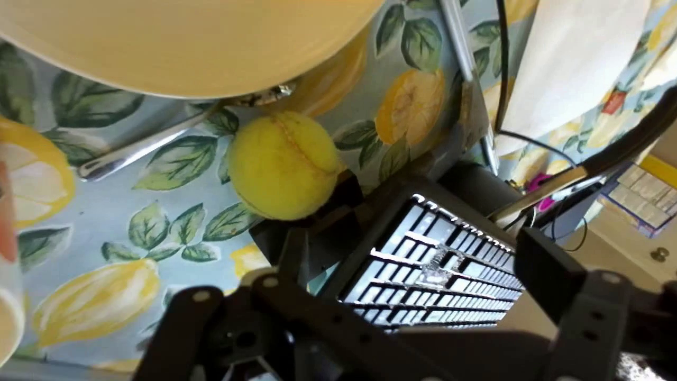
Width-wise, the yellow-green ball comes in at 6.2 centimeters.
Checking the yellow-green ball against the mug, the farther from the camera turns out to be the yellow-green ball.
